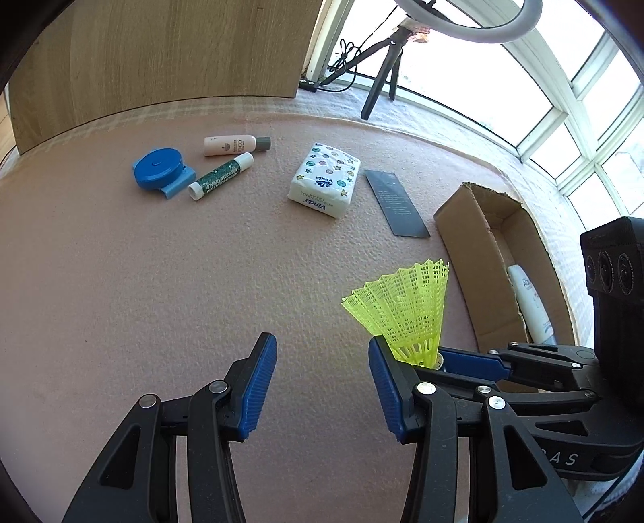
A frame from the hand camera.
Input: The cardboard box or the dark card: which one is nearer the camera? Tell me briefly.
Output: The nearer one is the cardboard box.
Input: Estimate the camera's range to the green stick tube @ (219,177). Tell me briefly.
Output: Maybe 19.5 centimeters.
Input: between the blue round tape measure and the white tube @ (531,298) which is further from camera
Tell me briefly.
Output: It would be the white tube.
